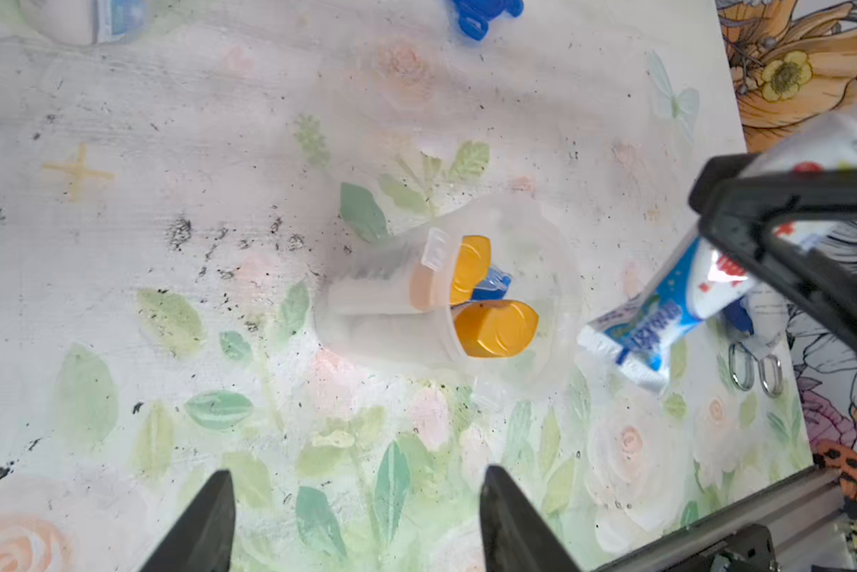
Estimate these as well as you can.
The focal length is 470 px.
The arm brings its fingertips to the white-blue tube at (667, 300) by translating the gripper 3.7 inches right, 0.2 inches up and 2.3 inches forward.
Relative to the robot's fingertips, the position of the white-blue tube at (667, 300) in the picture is higher.
